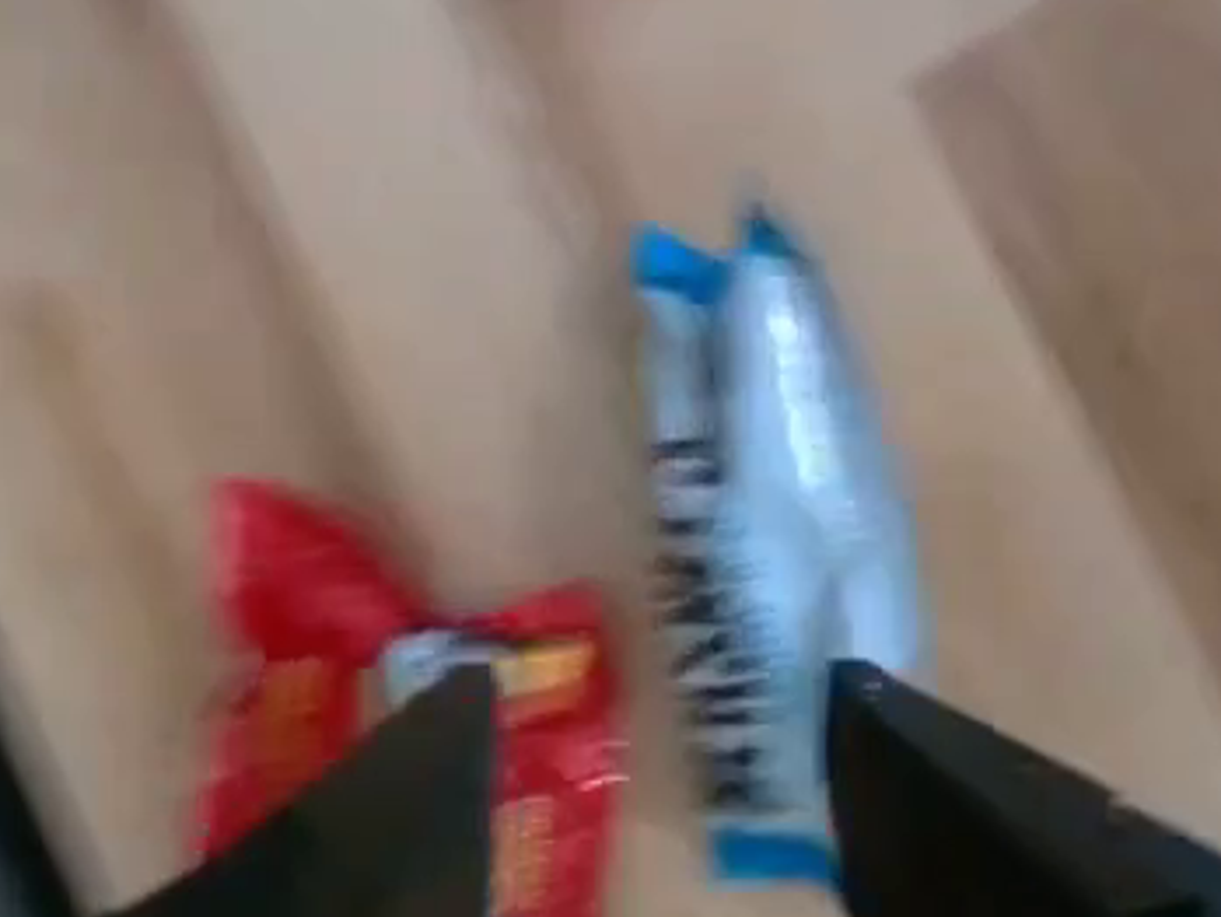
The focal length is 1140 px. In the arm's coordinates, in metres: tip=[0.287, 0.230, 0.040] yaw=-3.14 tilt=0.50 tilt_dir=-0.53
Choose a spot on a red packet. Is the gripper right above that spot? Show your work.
Red packet: pixel (540, 820)
Where the gripper would land: (759, 647)
Offset right in the picture ≈ -0.033 m
Offset up in the picture ≈ -0.030 m
Picture right, in the arm's axes = (cos(yaw), sin(yaw)) = (cos(-3.14), sin(-3.14)) = (-1.000, -0.002)
Picture up, in the arm's axes = (-sin(yaw), cos(yaw)) = (0.002, -1.000)
Move = offset right × picture right + offset up × picture up = -0.033 × (-1.000, -0.002) + (-0.030) × (0.002, -1.000) = (0.033, 0.030) m
Goal = tip + move = (0.287, 0.230) + (0.033, 0.030) = (0.320, 0.260) m
Length of the move = √(0.033² + 0.030²) = 0.045 m
Lined up (within 0.02 m)? 0.045 ≥ 0.02, so no
